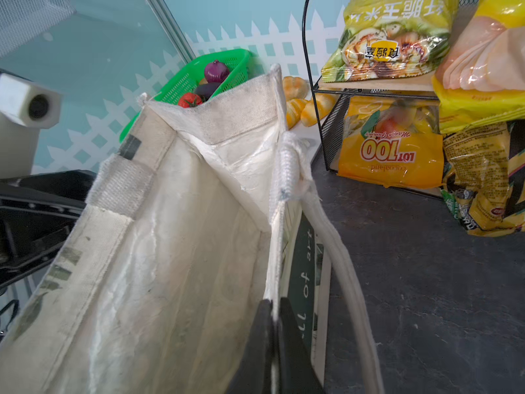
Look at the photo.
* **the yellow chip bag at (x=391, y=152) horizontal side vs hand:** right
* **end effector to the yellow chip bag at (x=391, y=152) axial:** 8.8 inches
